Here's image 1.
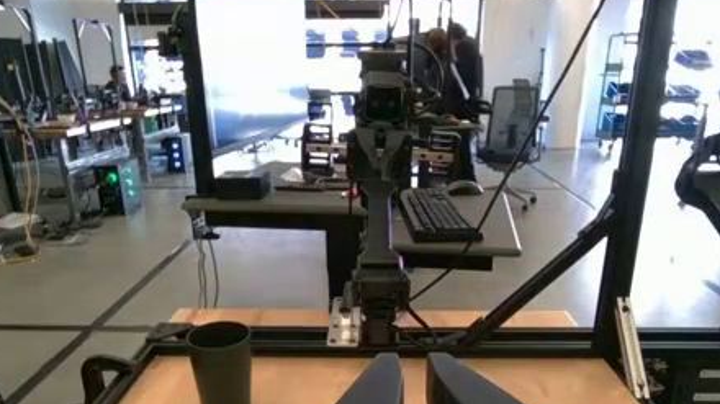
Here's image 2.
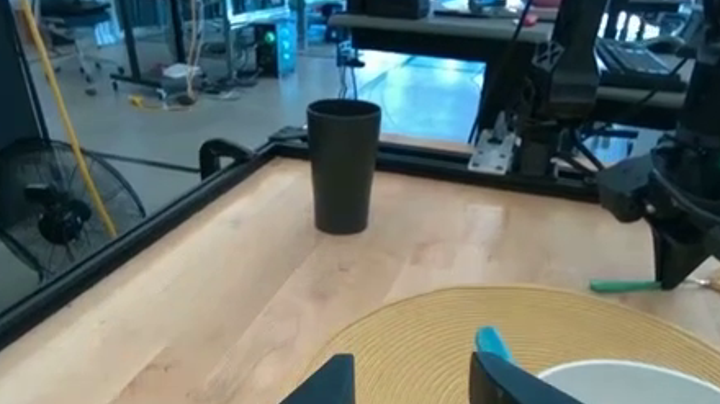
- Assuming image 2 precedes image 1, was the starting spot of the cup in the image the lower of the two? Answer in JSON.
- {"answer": "no"}
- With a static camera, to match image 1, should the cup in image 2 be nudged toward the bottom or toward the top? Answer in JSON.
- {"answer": "toward the bottom"}
